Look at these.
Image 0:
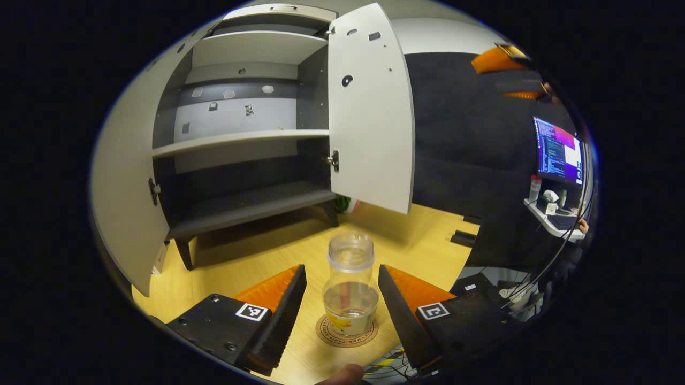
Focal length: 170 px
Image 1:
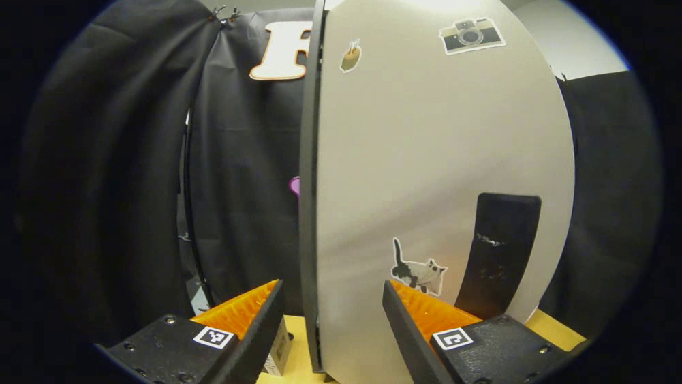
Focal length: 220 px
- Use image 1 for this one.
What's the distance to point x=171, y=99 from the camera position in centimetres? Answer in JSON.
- {"value_cm": 43.3}
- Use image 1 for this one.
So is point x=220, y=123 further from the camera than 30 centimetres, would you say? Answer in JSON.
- {"value": true}
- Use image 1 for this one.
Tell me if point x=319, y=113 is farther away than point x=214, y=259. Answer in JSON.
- {"value": false}
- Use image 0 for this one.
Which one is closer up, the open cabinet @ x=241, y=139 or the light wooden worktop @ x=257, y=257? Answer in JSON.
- {"value": "open cabinet"}
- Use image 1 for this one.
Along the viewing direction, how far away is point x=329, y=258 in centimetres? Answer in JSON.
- {"value_cm": 25.3}
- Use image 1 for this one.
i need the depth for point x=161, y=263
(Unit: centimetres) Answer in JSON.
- {"value_cm": 43.3}
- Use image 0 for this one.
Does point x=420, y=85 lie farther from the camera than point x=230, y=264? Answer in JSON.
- {"value": true}
